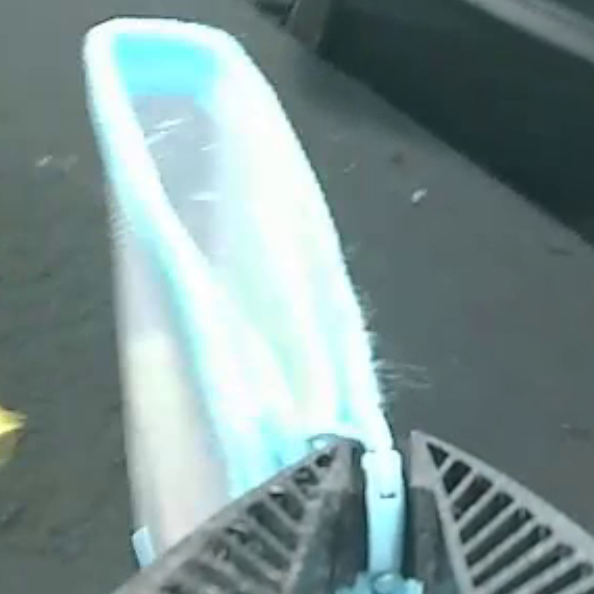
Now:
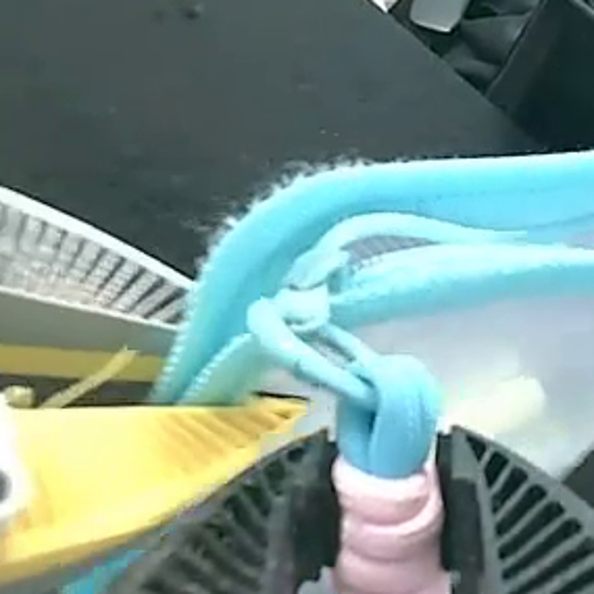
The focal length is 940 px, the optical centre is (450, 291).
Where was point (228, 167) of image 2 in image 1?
[9, 128]
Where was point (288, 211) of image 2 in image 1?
moved
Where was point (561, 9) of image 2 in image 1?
out of view
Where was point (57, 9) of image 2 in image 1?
out of view
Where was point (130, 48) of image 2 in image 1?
out of view
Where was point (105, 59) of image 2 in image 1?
out of view
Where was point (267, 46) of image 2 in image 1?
out of view
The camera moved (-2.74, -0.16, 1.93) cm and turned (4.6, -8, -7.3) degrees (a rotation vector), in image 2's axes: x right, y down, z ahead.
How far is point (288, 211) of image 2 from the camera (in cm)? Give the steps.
In image 1: it moved, so can't triangulate
Estimated depth ~ 15.1 cm
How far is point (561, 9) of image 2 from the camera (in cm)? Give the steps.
In image 1: out of view, so can't triangulate
Estimated depth ~ 56.8 cm
